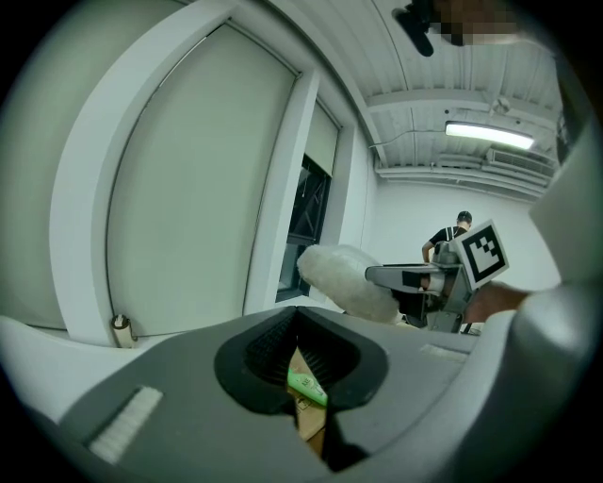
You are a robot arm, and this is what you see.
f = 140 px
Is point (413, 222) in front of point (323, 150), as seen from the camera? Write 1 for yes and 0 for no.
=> 0
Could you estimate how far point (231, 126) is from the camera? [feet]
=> roughly 2.2 ft
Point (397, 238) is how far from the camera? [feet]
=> roughly 7.7 ft
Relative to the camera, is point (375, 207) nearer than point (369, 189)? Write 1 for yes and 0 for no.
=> 0
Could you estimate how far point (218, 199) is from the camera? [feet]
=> roughly 2.3 ft
